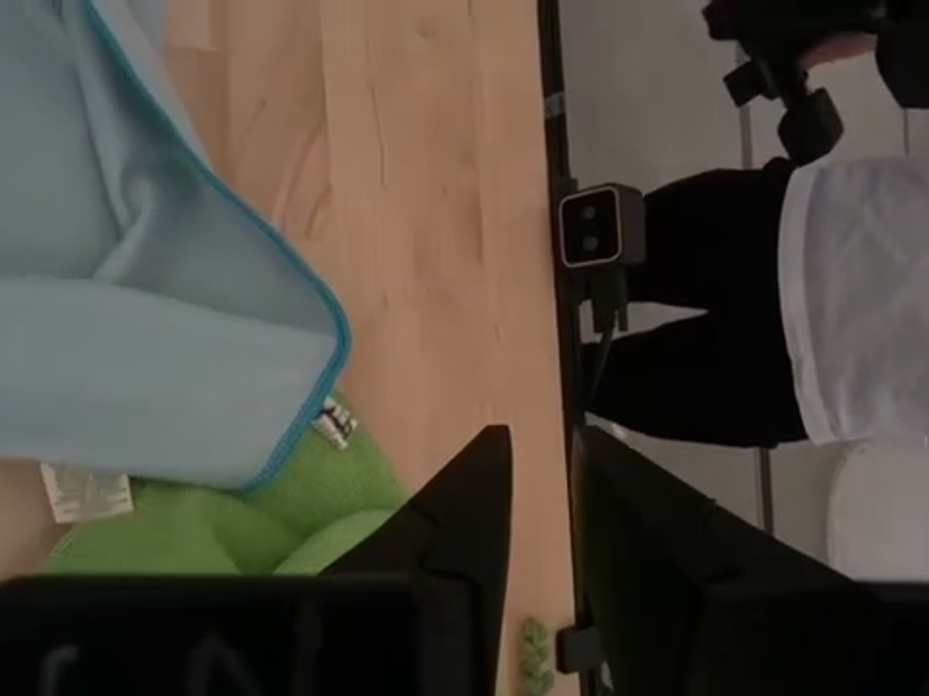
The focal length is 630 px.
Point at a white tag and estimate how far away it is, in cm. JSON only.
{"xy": [91, 495], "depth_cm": 22.9}
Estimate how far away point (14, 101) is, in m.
0.223
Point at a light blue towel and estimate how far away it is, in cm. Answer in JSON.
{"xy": [109, 327], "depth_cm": 23.9}
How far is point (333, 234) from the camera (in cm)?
30.2
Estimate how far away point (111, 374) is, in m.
0.239
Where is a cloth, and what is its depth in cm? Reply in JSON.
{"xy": [285, 528], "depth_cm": 27.0}
